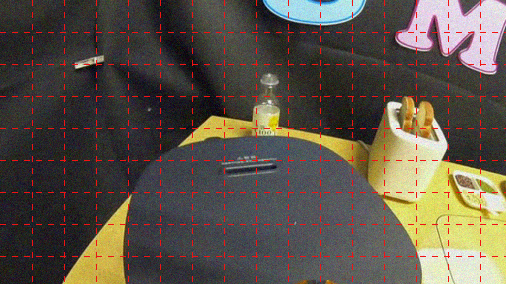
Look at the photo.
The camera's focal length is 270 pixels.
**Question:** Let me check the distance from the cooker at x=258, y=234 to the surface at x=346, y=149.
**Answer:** 52.1cm.

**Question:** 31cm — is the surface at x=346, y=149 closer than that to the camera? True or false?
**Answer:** False.

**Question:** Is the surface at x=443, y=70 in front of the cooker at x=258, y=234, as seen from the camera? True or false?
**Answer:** False.

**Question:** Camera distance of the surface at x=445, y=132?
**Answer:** 63.1cm.

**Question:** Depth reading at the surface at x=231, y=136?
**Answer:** 67.2cm.

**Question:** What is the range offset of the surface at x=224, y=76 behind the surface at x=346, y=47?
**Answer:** 10.3cm.

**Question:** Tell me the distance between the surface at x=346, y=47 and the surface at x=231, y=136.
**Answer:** 39.4cm.

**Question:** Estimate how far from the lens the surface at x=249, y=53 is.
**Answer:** 67.1cm.

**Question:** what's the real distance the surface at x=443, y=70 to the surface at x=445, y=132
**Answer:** 21.9cm.

